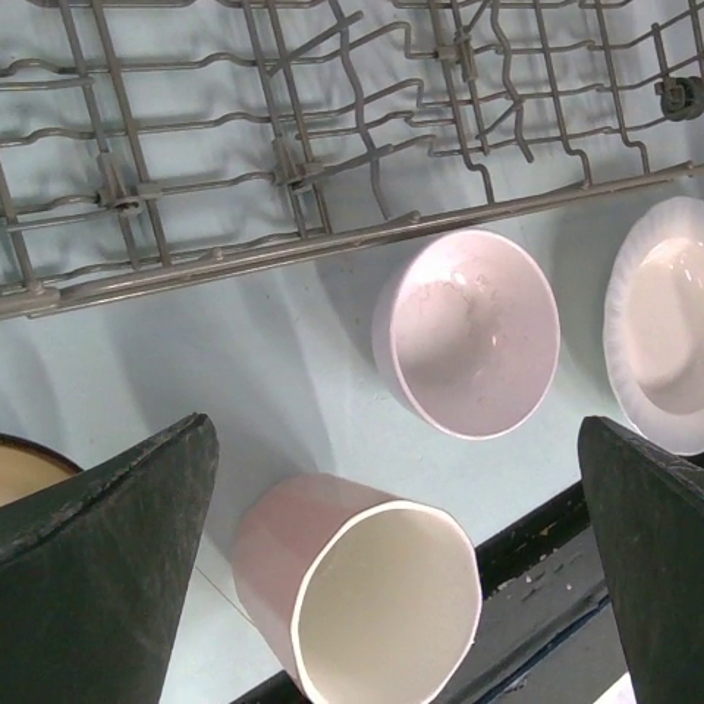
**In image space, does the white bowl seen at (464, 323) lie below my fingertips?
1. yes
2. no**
2

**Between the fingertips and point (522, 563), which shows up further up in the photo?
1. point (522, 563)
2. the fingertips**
2

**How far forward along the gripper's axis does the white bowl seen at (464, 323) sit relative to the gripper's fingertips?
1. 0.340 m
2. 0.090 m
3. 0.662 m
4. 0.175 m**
4

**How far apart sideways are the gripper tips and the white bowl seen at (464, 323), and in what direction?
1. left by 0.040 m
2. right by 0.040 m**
2

